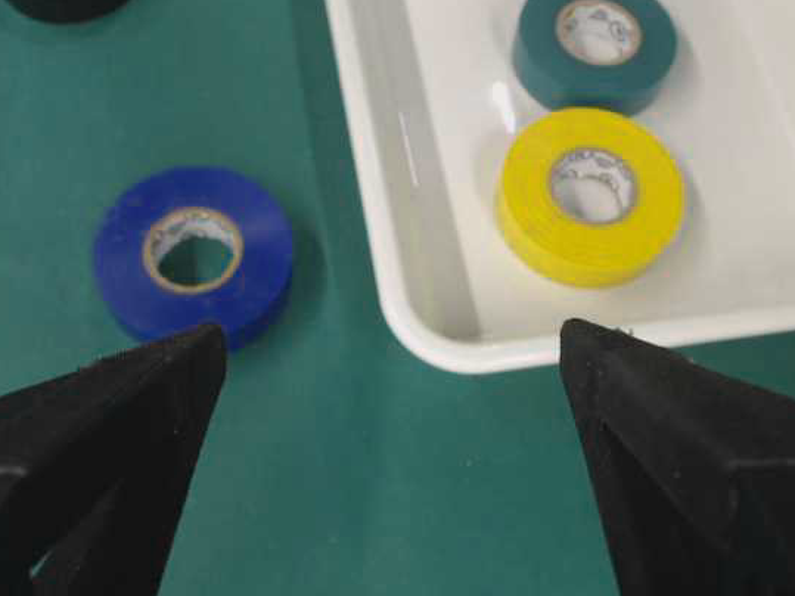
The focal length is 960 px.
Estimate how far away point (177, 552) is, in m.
0.331
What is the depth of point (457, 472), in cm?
35.0
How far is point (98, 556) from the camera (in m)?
0.122
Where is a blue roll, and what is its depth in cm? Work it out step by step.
Position in the image: (179, 204)
Edge pixels: (94, 245), (291, 265)
Size in the image = sqrt((291 - 94)^2 + (265 - 245)^2) = 198 px
Real size: about 7.3 cm
Depth = focal length * real size / size in the image = 960 * 7.3 / 198 = 35.4 cm
